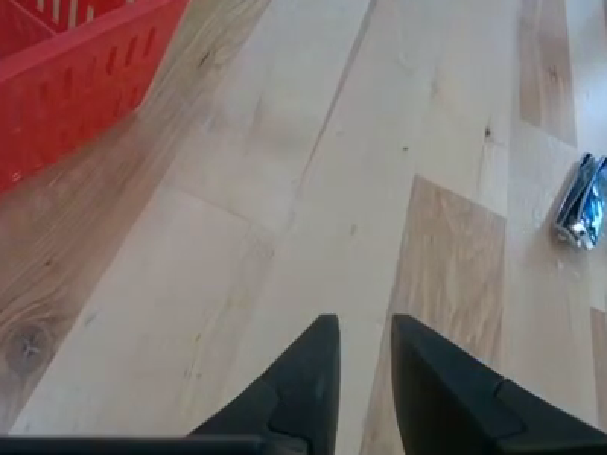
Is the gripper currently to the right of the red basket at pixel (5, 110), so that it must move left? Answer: yes
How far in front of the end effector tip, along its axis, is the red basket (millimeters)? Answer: ~12 mm
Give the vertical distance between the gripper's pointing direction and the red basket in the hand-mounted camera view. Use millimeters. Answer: 47 mm up
